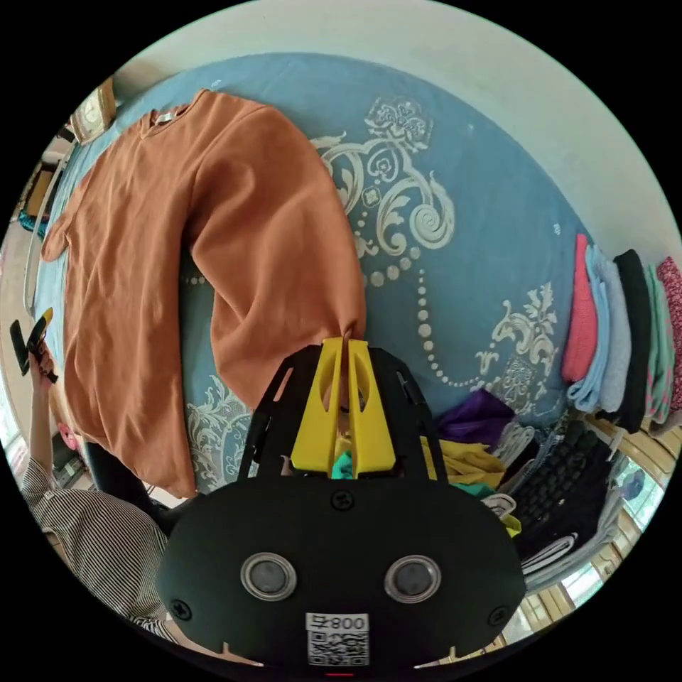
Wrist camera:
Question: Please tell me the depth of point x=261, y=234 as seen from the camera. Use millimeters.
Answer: approximately 188 mm

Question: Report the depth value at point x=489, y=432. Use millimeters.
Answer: approximately 260 mm

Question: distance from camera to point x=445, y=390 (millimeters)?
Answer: approximately 283 mm

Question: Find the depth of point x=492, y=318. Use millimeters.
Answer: approximately 262 mm

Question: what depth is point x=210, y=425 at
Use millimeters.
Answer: approximately 266 mm

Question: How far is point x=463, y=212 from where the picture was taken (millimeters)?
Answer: approximately 217 mm

